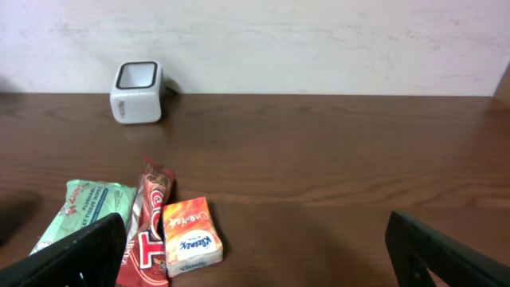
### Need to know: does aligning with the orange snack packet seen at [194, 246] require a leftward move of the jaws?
yes

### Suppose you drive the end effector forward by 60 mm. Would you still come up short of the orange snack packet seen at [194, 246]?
yes

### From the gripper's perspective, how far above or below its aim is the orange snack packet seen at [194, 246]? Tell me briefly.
Offset is 115 mm down.

